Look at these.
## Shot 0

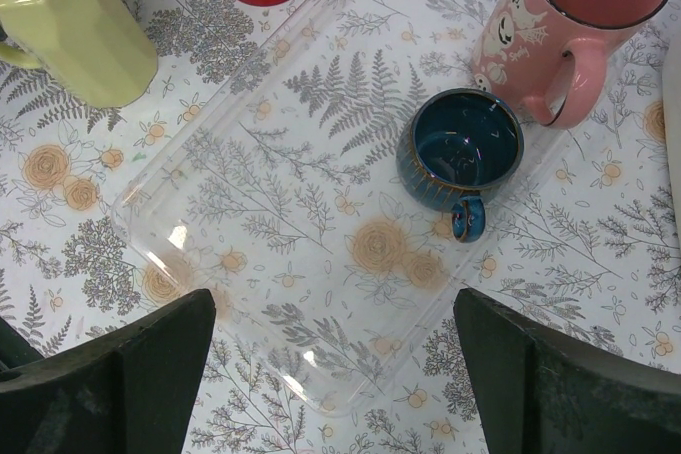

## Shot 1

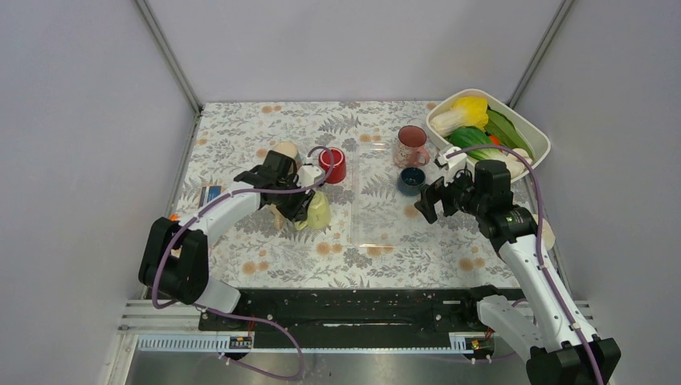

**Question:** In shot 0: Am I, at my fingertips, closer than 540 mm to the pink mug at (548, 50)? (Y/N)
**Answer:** Y

